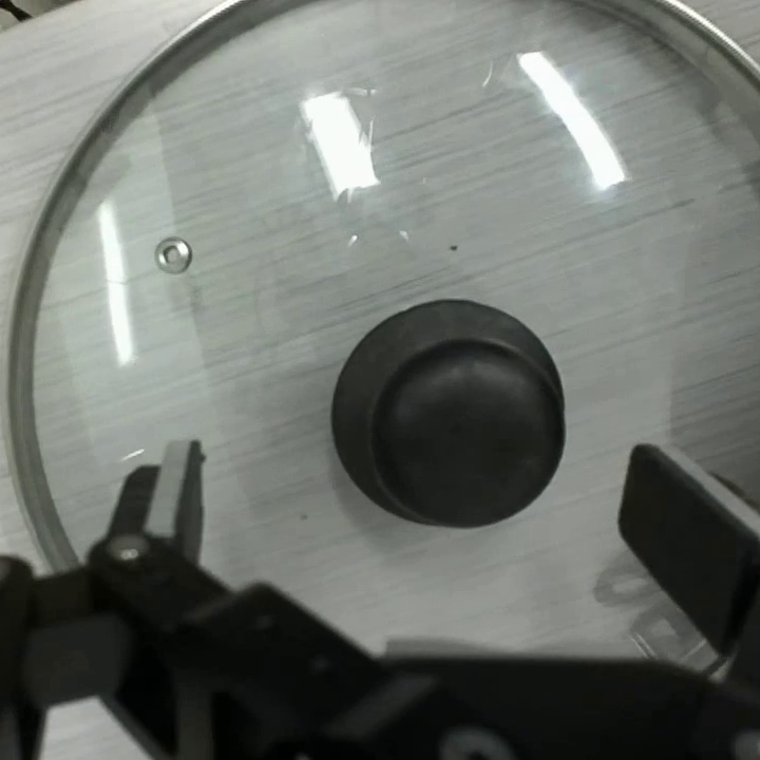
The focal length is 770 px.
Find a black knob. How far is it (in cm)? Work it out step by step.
Pixel: (448, 394)
Edges: (443, 524), (454, 301)
Size in the image = sqrt((454 - 443)^2 + (524 - 301)^2) = 223 px
Real size ≈ 5.6 cm
Depth = focal length * real size / size in the image = 770 * 5.6 / 223 = 19.3 cm
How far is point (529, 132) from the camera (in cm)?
22.9
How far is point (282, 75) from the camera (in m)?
0.229
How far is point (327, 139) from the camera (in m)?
0.231
